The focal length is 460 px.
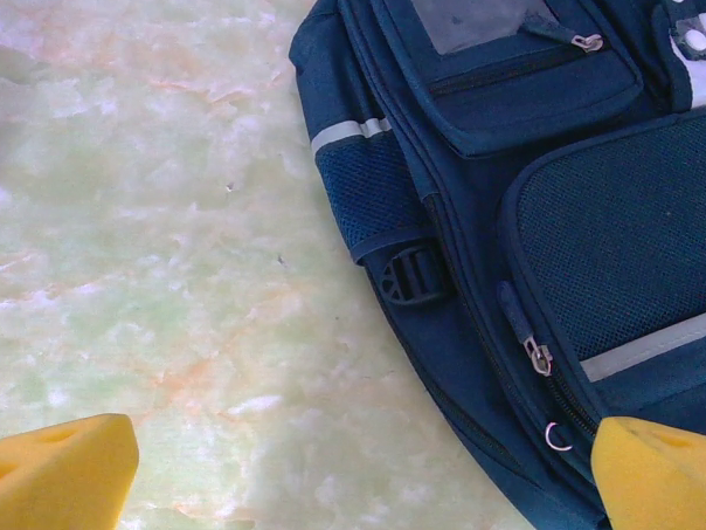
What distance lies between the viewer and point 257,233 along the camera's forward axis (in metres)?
0.299

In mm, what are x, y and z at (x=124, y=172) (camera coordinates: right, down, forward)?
(-149, -60, 300)

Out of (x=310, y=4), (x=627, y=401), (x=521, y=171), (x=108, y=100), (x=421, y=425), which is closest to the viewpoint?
(x=627, y=401)

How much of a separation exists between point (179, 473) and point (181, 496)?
0.012m

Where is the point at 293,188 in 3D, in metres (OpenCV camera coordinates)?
(-0.040, -0.051, 0.312)

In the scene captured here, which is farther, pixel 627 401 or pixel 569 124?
pixel 569 124

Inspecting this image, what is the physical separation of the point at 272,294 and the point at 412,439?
0.121m

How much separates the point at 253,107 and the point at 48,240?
158 millimetres

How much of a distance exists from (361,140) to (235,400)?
17.1cm

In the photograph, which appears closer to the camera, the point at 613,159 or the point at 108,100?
the point at 613,159

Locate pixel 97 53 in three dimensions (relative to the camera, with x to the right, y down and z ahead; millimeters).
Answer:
(-181, -150, 326)

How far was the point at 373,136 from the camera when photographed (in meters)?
0.281

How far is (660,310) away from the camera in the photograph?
0.688ft

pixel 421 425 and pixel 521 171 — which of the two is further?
pixel 421 425

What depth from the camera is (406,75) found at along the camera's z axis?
0.828 feet

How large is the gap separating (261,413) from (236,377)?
0.083ft

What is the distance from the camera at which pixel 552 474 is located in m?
0.212

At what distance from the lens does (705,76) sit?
9.86 inches

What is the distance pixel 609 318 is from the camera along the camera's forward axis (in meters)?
0.206

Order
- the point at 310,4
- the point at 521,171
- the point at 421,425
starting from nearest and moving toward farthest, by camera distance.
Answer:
the point at 521,171 < the point at 421,425 < the point at 310,4

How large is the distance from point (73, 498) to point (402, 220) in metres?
0.213

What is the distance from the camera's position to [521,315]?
20.6cm

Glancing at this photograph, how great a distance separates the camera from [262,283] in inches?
11.36
